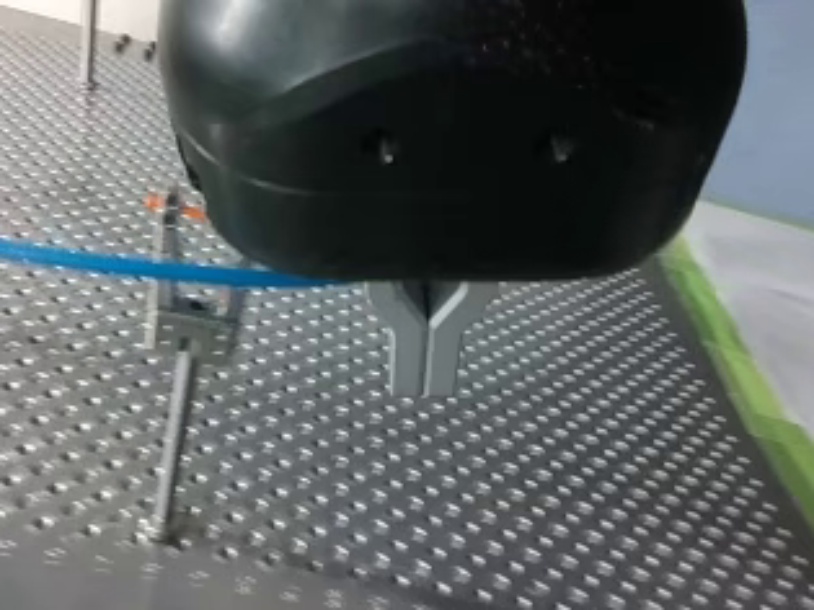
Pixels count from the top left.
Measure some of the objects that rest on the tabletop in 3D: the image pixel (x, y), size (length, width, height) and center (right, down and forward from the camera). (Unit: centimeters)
1. metal post: [184, 373]; [1.1, 0.8, 10.3]; [-9.6, 6.1, 31.7] cm

